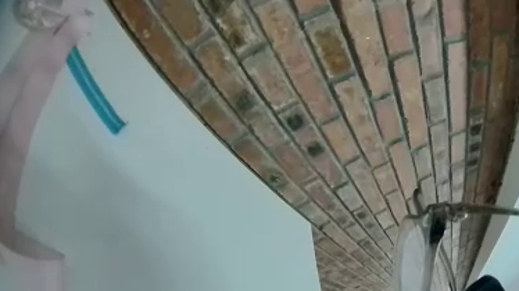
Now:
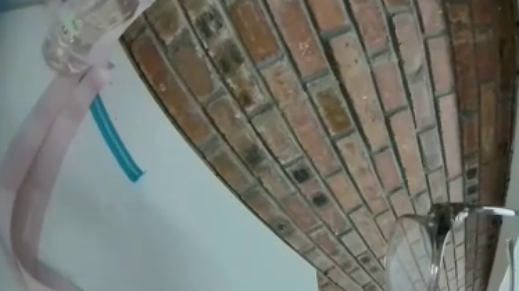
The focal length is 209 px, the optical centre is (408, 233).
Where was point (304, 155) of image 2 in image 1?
[299, 101]
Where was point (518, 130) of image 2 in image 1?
out of view
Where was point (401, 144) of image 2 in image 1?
[404, 92]
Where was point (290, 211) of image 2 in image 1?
[283, 161]
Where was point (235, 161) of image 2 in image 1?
[224, 108]
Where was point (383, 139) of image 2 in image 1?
[385, 85]
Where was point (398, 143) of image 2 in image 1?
[402, 90]
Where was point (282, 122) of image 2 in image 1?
[276, 64]
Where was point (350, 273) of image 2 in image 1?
[345, 228]
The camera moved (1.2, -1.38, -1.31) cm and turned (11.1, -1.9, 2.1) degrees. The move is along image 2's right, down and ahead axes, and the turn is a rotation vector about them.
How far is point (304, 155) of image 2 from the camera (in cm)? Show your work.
Same point in image 1: (299, 101)
Lens distortion: too large to triangulate
Depth ≈ 39.1 cm
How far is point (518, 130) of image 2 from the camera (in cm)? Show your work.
Same point in image 1: out of view, so can't triangulate
Depth ≈ 51.9 cm
